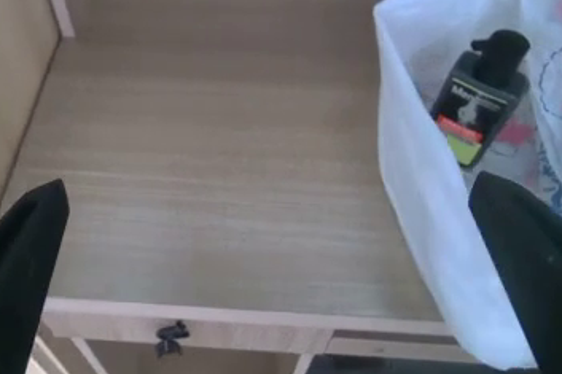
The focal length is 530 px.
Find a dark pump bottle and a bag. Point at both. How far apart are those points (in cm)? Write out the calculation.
Dark pump bottle: at (484, 86), depth ≈ 42.2 cm
Bag: at (556, 151), depth ≈ 45.9 cm
Offset in the image plane ≈ 9.5 cm
Depth offset = 45.9 - 42.2 = 3.7 cm
Distance = sqrt(offset in the image plane^2 + depth offset^2) = sqrt(9.5^2 + 3.7^2) = 10.2 cm
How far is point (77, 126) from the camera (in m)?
0.518
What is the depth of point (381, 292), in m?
0.423
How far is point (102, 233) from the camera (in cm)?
45.4
